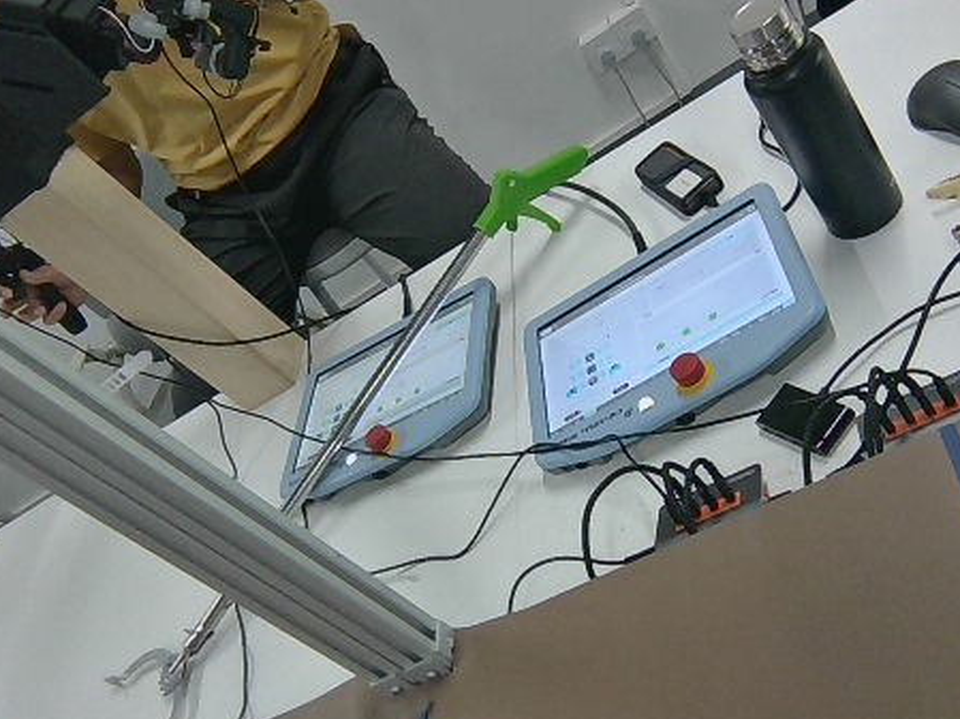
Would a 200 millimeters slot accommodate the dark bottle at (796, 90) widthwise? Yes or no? yes
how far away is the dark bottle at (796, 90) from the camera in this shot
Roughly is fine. 783 millimeters
